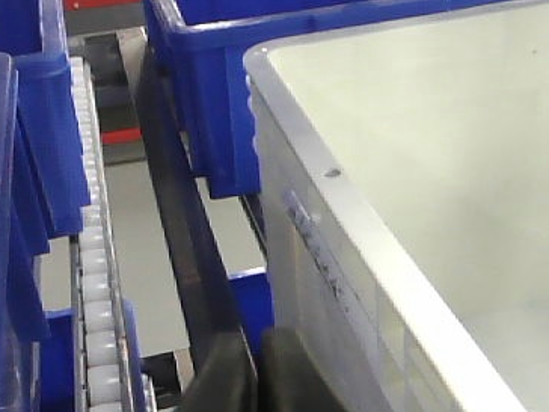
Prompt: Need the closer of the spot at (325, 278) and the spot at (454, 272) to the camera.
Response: The spot at (325, 278).

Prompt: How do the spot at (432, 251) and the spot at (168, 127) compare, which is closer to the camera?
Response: The spot at (432, 251).

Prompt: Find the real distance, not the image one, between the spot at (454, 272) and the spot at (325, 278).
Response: 21.7 cm.

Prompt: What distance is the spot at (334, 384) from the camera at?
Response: 35.5 cm.

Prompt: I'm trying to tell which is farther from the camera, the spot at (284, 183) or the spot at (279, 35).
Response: The spot at (279, 35).

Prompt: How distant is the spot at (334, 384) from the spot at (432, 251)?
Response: 16.3 cm.

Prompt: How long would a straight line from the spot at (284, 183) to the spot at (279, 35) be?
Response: 27.2 cm.

